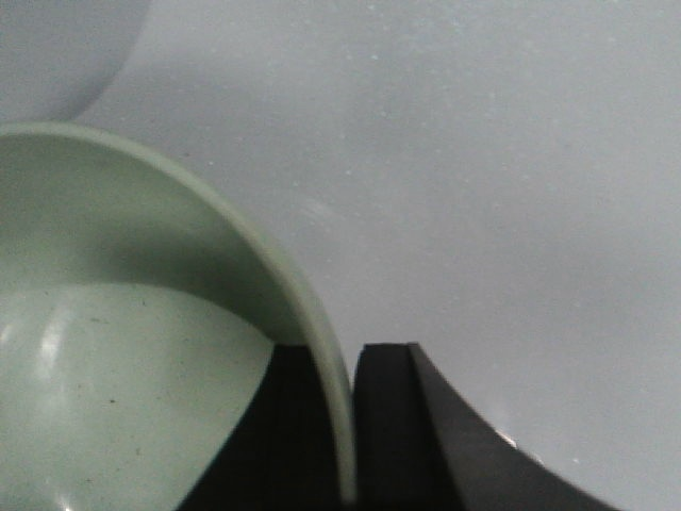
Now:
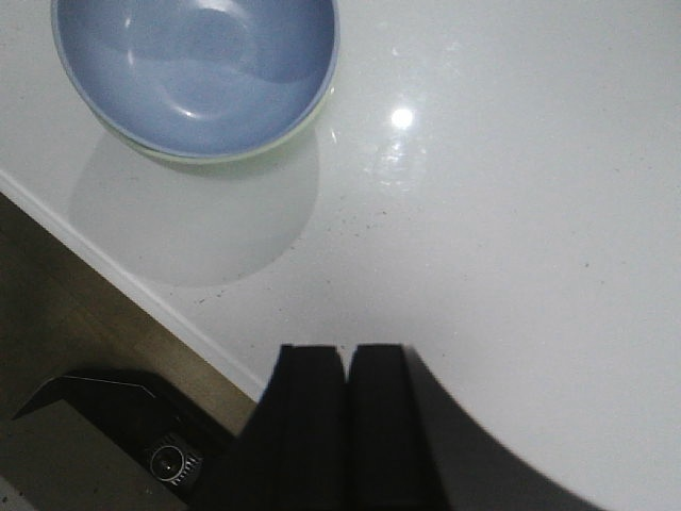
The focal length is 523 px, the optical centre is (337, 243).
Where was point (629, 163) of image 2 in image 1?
out of view
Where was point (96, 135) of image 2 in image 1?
out of view
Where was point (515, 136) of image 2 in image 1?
out of view
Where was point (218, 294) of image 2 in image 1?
out of view
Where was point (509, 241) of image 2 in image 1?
out of view
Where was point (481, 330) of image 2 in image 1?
out of view
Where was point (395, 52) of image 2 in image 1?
[470, 161]
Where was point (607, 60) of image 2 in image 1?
out of view
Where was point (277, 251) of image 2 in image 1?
out of view
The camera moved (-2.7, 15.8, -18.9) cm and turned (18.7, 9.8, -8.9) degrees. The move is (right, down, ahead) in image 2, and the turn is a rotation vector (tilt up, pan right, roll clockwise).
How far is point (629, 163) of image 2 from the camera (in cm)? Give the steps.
In image 1: out of view, so can't triangulate
Depth by eye ≈ 32.9 cm
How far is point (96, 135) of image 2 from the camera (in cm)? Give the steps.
In image 1: out of view, so can't triangulate
Depth by eye ≈ 32.1 cm
